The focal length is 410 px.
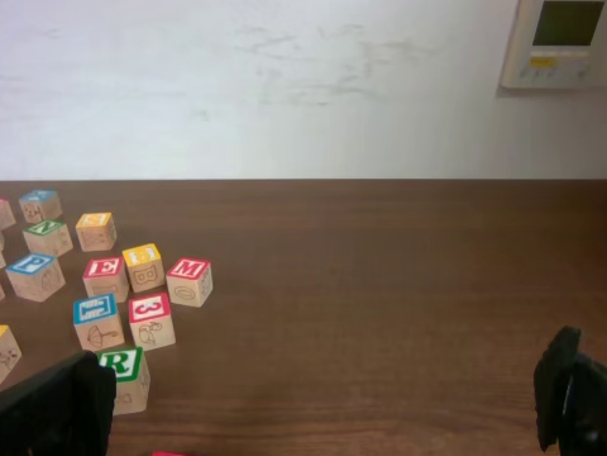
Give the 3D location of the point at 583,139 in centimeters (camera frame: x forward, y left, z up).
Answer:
(64.3, -44.3, 13.9)

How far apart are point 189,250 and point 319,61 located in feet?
1.010

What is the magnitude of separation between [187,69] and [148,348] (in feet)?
1.253

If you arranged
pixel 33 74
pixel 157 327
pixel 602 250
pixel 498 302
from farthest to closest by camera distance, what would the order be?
pixel 33 74, pixel 602 250, pixel 498 302, pixel 157 327

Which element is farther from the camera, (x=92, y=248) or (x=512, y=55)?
(x=512, y=55)

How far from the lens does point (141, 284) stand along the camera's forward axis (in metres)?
0.384

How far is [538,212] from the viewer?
1.839 ft

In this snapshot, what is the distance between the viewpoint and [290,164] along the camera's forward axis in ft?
2.053

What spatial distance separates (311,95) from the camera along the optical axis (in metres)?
0.577

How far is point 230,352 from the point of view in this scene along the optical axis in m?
0.326

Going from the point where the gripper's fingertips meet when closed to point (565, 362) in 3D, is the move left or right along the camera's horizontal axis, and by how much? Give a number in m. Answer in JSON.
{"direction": "right", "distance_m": 0.054}

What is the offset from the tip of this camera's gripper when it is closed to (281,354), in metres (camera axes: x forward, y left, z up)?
(0.231, 0.017, -0.065)

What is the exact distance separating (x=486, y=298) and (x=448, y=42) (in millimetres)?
360

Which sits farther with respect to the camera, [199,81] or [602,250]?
[199,81]

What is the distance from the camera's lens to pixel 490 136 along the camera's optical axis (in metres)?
0.628

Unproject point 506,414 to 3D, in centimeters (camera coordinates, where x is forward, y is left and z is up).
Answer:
(28.1, -14.0, -12.8)

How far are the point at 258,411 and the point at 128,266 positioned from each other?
0.182 meters

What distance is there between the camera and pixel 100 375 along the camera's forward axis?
8.9cm

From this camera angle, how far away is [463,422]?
0.275 metres

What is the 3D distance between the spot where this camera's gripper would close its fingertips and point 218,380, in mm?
228

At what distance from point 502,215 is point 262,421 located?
430 millimetres

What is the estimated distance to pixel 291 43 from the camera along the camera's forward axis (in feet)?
1.777

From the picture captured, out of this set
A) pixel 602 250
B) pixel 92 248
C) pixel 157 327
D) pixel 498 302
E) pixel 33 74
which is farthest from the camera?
pixel 33 74

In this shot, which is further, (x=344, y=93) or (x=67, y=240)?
(x=344, y=93)

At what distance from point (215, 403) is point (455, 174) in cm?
52.3

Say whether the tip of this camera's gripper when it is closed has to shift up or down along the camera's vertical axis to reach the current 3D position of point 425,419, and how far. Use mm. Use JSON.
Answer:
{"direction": "down", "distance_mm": 95}

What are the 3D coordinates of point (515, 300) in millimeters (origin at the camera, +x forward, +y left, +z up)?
(392, -203, -70)
